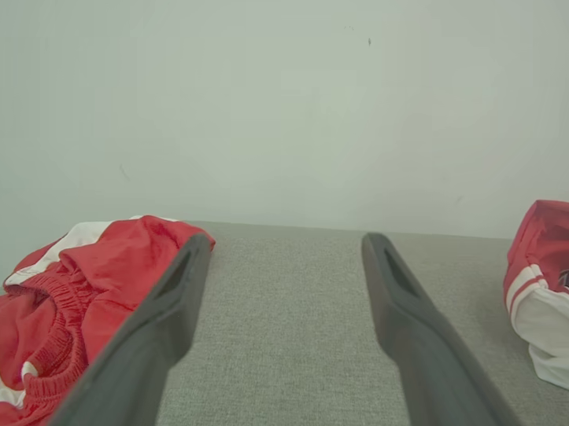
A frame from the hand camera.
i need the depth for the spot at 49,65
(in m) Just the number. 0.604
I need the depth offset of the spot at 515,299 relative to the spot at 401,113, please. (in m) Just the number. -0.339
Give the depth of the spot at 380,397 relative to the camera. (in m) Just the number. 0.247
